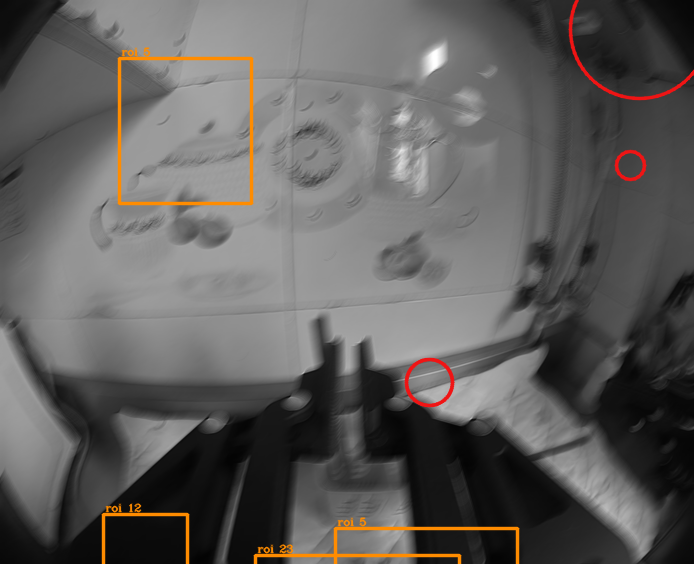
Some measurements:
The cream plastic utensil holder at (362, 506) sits 7.7 inches from the camera.
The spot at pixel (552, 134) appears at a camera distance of 11.8 inches.
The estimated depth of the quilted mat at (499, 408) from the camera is 16.0 inches.
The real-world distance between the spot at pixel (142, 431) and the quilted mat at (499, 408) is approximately 24.0 inches.
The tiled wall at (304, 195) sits 10.0 inches from the camera.
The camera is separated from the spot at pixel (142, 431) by 10.2 inches.
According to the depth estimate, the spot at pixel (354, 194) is 10.5 inches from the camera.
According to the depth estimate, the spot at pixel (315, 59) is 7.9 inches from the camera.
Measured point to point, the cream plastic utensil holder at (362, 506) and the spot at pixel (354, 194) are 12.6 inches apart.
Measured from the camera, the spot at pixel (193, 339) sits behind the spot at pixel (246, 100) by 3.1 inches.
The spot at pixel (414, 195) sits 11.2 inches from the camera.
